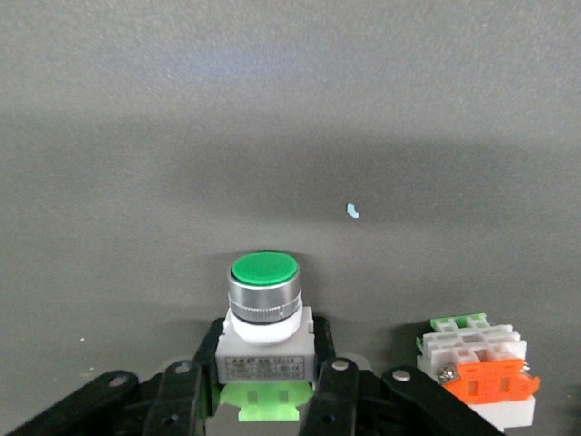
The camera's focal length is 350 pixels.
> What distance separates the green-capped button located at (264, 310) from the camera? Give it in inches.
4.9 inches
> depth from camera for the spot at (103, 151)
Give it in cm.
13.1 centimeters
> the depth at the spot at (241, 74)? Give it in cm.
12.1 centimeters
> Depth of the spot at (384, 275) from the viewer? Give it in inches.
5.8 inches
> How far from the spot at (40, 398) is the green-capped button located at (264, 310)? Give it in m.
0.140 meters
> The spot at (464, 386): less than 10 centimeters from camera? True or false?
false
